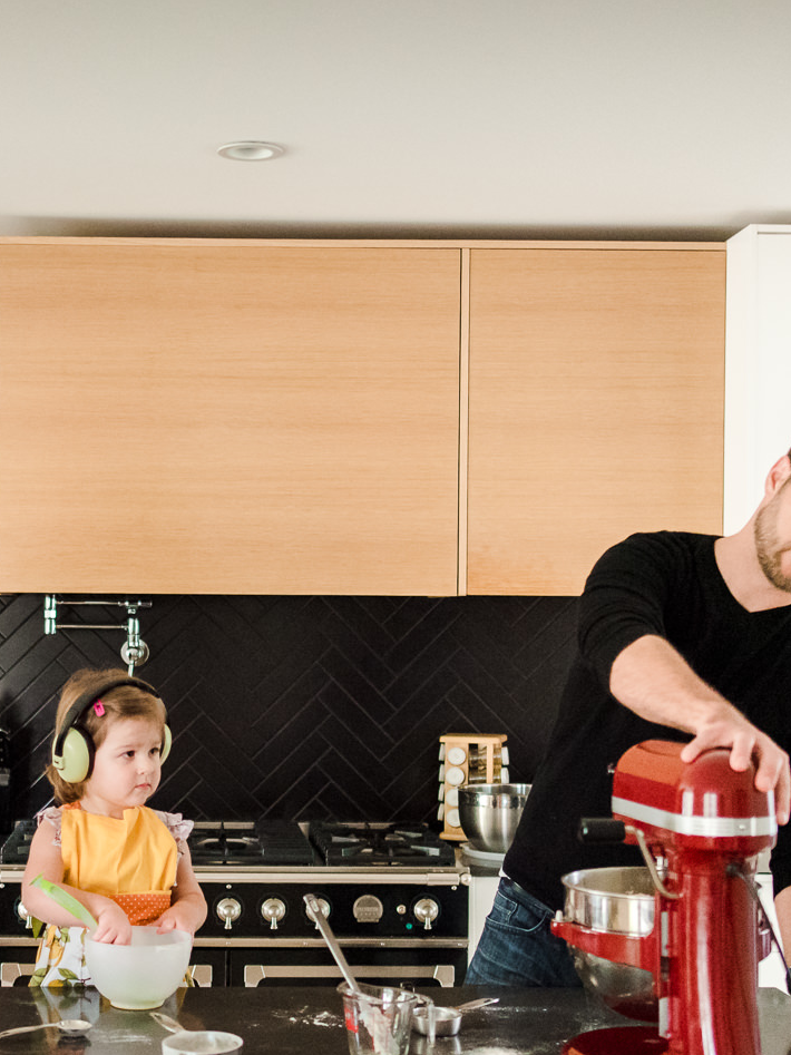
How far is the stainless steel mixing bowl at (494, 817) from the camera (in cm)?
341.8
